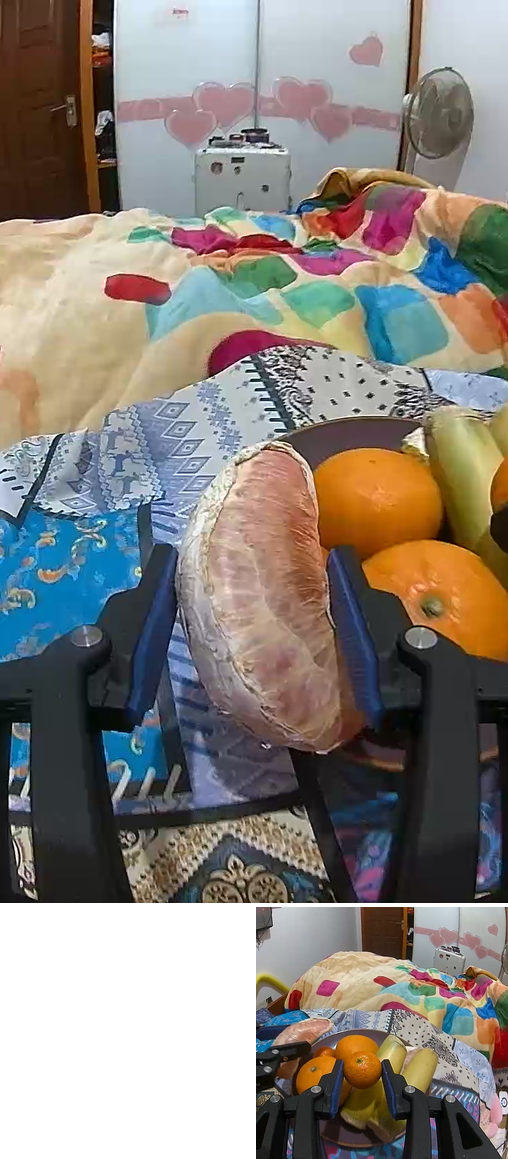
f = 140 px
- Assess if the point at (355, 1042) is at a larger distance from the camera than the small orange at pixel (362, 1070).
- Yes.
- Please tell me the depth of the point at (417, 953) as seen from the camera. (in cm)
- 162cm.
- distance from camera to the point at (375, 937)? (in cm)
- 211cm.
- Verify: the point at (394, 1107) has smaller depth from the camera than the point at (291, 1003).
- Yes.
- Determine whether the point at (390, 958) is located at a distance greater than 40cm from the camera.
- Yes.
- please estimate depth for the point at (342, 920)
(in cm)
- 159cm.
